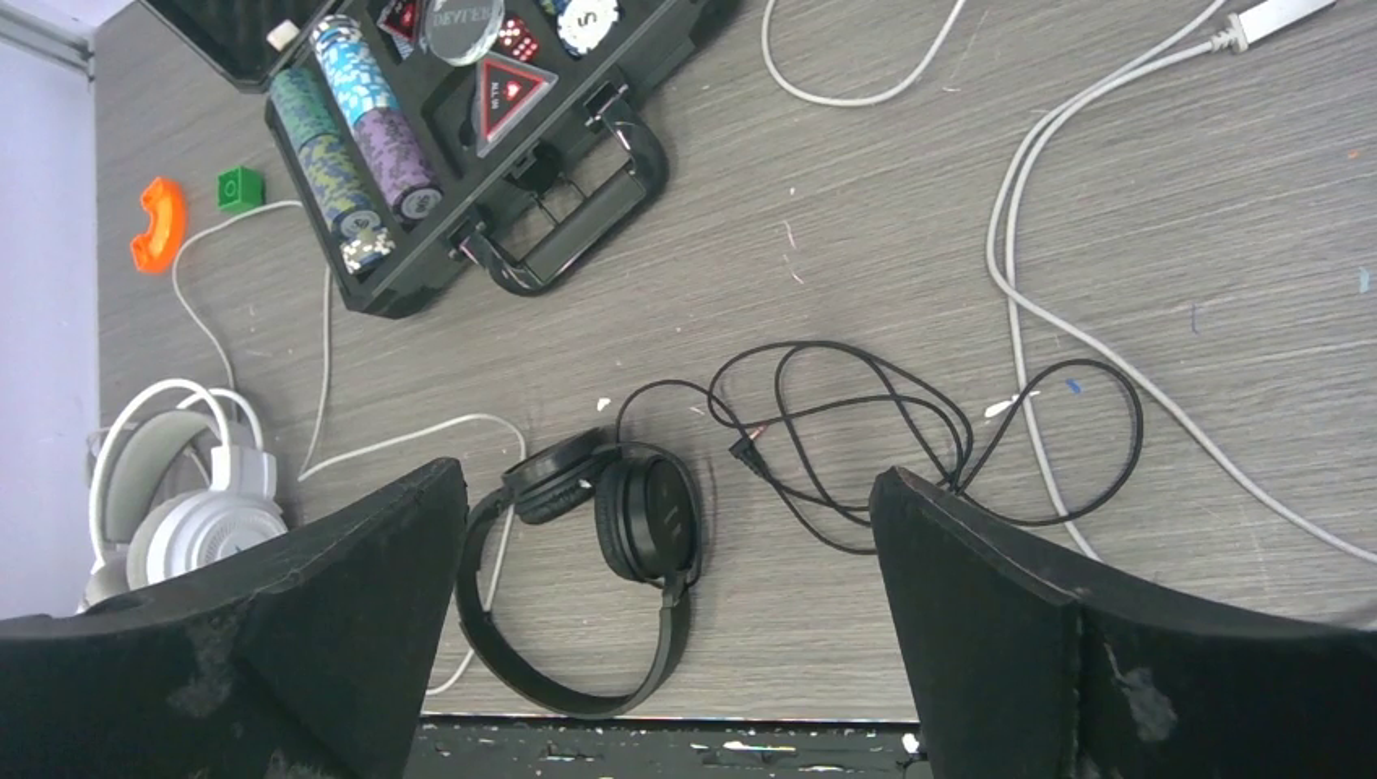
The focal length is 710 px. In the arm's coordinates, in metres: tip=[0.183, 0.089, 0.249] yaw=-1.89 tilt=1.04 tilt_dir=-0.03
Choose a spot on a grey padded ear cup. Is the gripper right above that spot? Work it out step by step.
Grey padded ear cup: pixel (609, 510)
Spot straight below the gripper: (879, 474)
Gap right in the image ≈ -0.123 m
Gap up in the image ≈ -0.017 m
Image right, in the arm's axes = (cos(yaw), sin(yaw)) = (cos(-1.89), sin(-1.89)) = (-0.314, -0.949)
Image up, in the arm's axes = (-sin(yaw), cos(yaw)) = (0.949, -0.314)
Move = gap right × image right + gap up × image up = -0.123 × (-0.314, -0.949) + (-0.017) × (0.949, -0.314) = (0.022, 0.122) m
New position = tip + move = (0.183, 0.089) + (0.022, 0.122) = (0.205, 0.211) m
Distance to move = √(0.022² + 0.122²) = 0.124 m
Lined up (within 0.02 m)? 0.124 ≥ 0.02, so no
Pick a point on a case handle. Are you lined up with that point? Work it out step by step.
Case handle: pixel (528, 276)
Spot straight below the gripper: (879, 474)
Gap right in the image ≈ -0.210 m
Gap up in the image ≈ 0.125 m
Image right, in the arm's axes = (cos(yaw), sin(yaw)) = (cos(-1.89), sin(-1.89)) = (-0.314, -0.949)
Image up, in the arm's axes = (-sin(yaw), cos(yaw)) = (0.949, -0.314)
Move = gap right × image right + gap up × image up = -0.210 × (-0.314, -0.949) + 0.125 × (0.949, -0.314) = (0.185, 0.160) m
New position = tip + move = (0.183, 0.089) + (0.185, 0.160) = (0.368, 0.249) m
Distance to move = √(0.185² + 0.160²) = 0.245 m
Lined up (within 0.02 m)? 0.245 ≥ 0.02, so no
